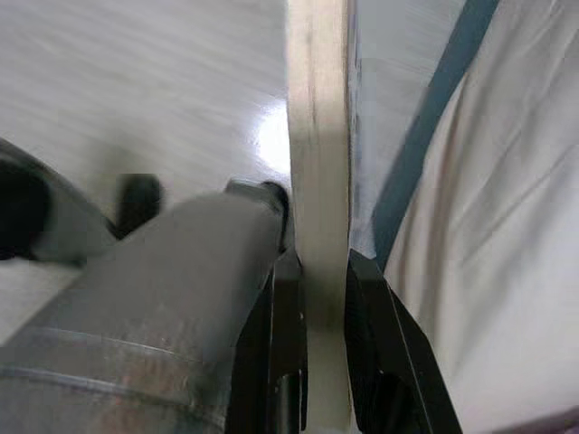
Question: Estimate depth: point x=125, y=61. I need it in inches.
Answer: 25.2

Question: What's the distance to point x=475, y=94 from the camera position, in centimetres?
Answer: 40.9

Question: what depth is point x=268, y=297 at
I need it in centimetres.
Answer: 8.1

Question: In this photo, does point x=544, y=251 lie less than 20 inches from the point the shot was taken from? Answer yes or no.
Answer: Yes.

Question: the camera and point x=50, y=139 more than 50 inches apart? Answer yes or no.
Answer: No.

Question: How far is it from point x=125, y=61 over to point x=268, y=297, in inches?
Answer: 26.9

